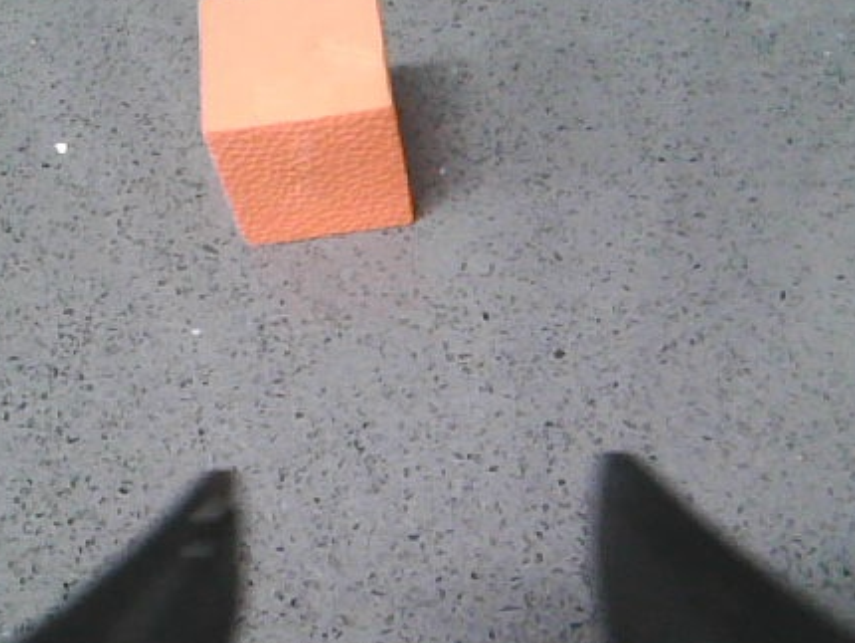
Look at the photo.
[request] lateral/vertical alignment correction for the orange cube
Round it.
[reply] It needs 4 centimeters left and 0 centimeters up.
[request] how much further does the gripper need to advance to be level with the orange cube
Round it.
[reply] The orange cube is 20 centimeters ahead.
